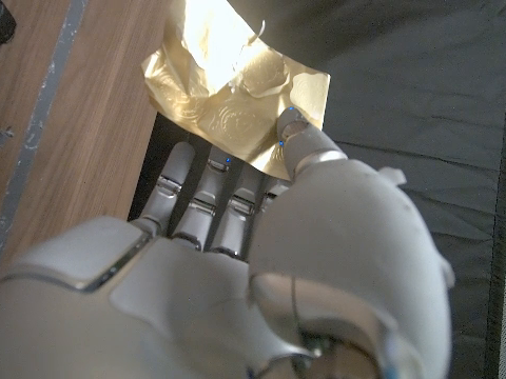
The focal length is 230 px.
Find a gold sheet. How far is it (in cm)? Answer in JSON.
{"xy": [225, 90], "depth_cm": 13.0}
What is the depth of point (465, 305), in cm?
53.5
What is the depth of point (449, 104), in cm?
57.9
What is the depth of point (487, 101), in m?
0.581
